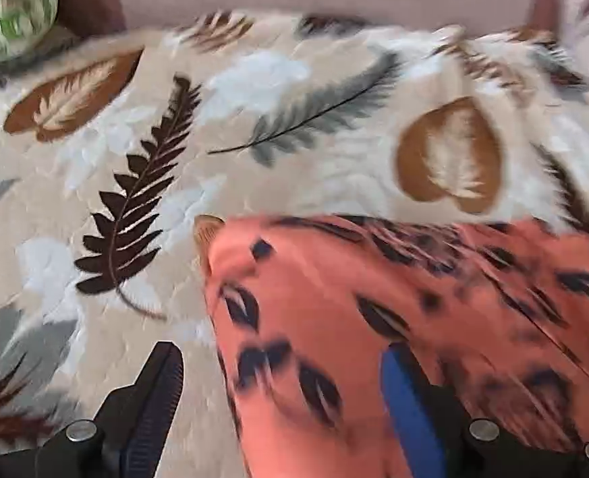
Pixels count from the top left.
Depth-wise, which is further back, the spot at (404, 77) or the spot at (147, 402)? The spot at (404, 77)
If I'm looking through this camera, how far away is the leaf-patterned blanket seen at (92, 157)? 30.1 cm
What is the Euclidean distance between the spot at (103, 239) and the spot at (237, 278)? 11.9 cm
